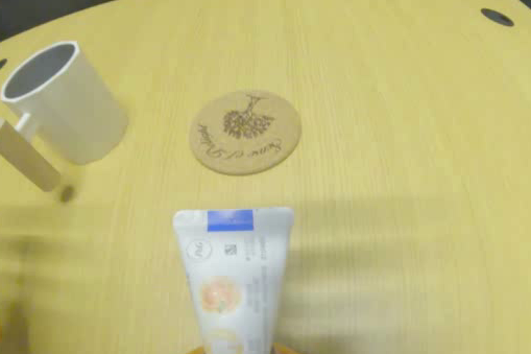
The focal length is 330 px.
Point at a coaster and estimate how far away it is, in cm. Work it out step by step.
Position in the image: (247, 123)
Edge pixels: (190, 136), (301, 128)
Size in the image = √((301 − 190)² + (136 − 128)²) = 111 px
Actual size ≈ 9.0 cm
Distance from the camera = focal length × actual size ÷ size in the image = 330 × 9.0 ÷ 111 = 26.8 cm
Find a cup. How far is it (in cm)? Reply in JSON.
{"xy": [56, 92], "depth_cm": 20.3}
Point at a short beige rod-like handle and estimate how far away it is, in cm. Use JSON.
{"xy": [6, 141], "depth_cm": 18.2}
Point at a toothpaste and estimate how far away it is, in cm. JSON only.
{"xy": [233, 240], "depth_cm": 10.5}
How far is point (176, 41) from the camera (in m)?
0.368
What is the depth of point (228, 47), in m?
0.340
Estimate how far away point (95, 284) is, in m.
0.223
